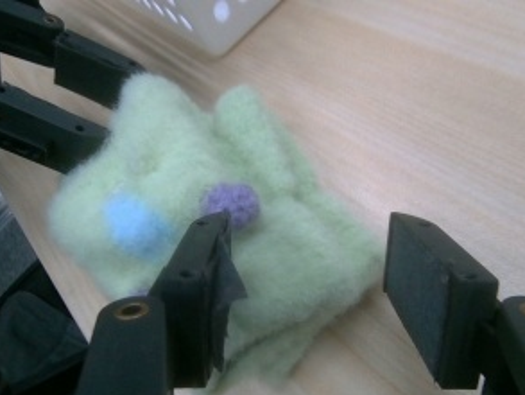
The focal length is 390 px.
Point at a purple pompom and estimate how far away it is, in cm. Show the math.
Pixel: (233, 198)
Edges: (203, 206), (258, 206)
Size in pixels = 258 - 203 = 55 px
True size: about 1.5 cm
Depth = focal length * true size / size in pixels = 390 * 1.5 / 55 = 10.6 cm
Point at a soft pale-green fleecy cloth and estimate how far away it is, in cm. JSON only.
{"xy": [178, 149], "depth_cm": 12.4}
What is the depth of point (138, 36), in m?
0.25
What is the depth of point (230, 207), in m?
0.10
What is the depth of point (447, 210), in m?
0.13
